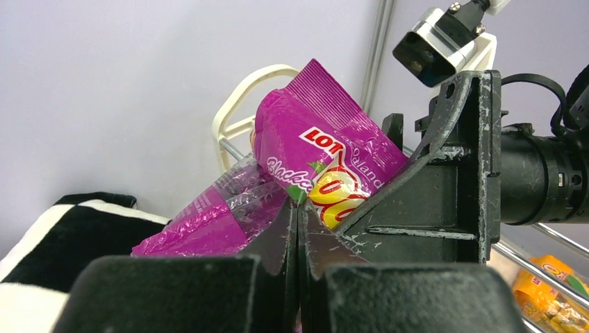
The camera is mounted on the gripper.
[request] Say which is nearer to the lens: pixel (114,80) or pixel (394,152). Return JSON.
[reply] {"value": "pixel (394,152)"}
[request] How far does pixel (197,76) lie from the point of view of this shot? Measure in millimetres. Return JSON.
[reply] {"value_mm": 594}
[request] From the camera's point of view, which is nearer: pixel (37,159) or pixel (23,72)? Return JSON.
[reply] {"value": "pixel (23,72)"}
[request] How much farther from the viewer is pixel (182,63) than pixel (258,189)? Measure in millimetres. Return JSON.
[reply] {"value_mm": 394}
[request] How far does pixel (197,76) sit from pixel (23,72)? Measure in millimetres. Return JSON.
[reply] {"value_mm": 260}
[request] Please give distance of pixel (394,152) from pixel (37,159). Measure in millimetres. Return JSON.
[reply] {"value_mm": 590}
